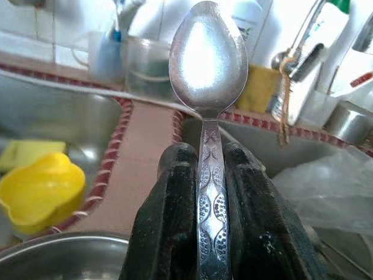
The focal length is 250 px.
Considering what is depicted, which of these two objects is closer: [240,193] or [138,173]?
[240,193]

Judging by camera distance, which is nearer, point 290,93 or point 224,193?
point 224,193

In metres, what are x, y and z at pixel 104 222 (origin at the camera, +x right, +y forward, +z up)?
(-0.063, 0.187, -0.063)

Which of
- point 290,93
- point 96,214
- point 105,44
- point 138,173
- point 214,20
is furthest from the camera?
point 290,93

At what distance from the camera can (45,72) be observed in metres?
0.417

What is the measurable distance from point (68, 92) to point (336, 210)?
0.497m

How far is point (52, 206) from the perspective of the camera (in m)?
0.303

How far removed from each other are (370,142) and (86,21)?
0.610m

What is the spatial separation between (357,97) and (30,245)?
22.79 inches

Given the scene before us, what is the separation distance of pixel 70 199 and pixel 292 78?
40.2 centimetres

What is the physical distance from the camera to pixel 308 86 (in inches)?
17.61

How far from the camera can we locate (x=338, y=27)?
399mm

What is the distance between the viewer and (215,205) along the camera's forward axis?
71 mm

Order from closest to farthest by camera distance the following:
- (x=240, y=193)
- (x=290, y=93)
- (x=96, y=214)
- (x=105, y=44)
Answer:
(x=240, y=193) < (x=96, y=214) < (x=105, y=44) < (x=290, y=93)

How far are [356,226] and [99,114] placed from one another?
475 millimetres

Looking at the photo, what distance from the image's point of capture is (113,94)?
40.1 cm

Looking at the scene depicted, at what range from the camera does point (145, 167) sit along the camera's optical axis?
0.260 metres

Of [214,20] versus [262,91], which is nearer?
[214,20]

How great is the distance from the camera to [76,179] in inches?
13.85

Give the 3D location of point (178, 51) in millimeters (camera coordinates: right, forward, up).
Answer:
(-4, 118, 43)

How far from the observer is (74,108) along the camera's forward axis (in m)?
0.419

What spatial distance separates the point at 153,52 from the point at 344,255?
0.436 meters

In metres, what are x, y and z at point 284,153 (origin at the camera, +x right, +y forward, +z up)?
(0.200, 0.494, -0.027)
